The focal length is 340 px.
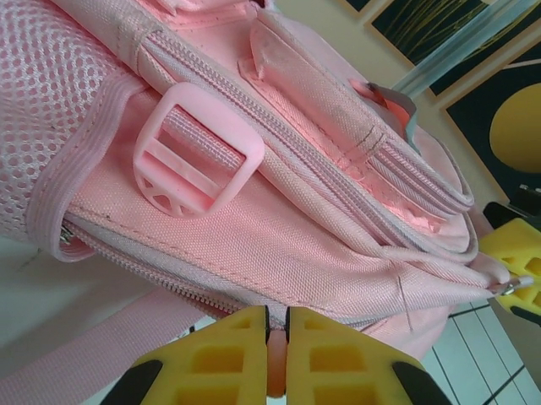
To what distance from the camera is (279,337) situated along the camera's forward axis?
0.258 feet

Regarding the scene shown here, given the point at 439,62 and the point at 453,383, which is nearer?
the point at 453,383

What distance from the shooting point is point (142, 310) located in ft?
0.620

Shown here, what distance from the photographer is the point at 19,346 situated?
0.146 metres

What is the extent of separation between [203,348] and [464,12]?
2.856 ft

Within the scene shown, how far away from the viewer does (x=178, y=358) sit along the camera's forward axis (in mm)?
65

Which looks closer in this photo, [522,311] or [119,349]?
[119,349]

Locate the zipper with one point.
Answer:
[293, 137]

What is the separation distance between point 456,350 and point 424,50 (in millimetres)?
647

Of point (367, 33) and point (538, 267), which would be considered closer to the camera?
point (538, 267)

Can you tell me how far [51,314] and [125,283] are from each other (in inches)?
1.53

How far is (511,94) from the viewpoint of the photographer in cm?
68.3

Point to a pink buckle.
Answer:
(199,148)

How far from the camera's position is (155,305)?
0.641 feet

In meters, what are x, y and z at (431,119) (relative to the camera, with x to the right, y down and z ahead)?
(0.388, -0.203, 0.792)

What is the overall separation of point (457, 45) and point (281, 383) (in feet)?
2.926

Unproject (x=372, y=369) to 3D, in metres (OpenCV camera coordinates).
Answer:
(0.019, 0.031, 0.062)

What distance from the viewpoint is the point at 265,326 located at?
0.079 metres

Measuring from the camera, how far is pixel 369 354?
6.7cm
